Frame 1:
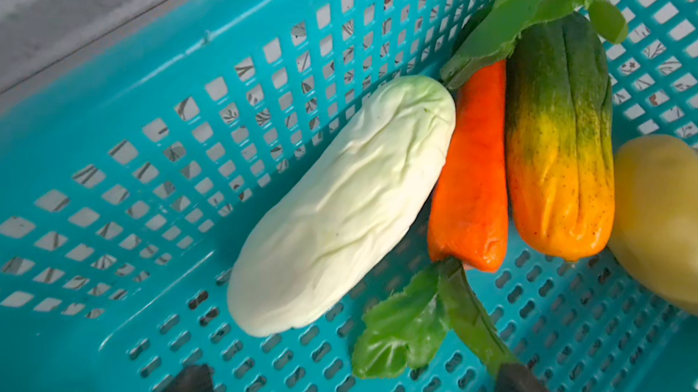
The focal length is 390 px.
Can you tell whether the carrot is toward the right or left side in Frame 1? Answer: Right
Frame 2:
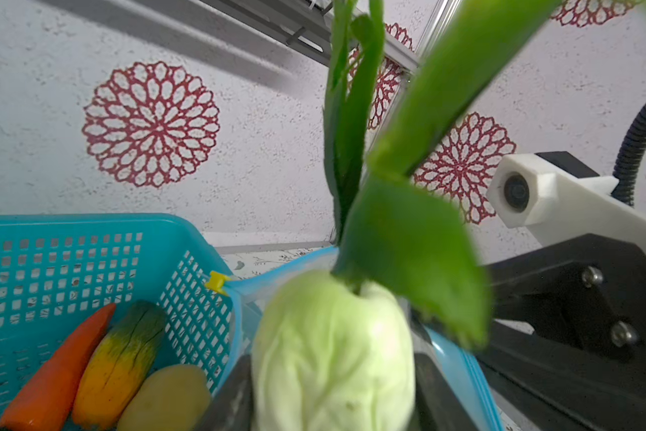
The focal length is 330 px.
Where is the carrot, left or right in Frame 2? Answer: Left
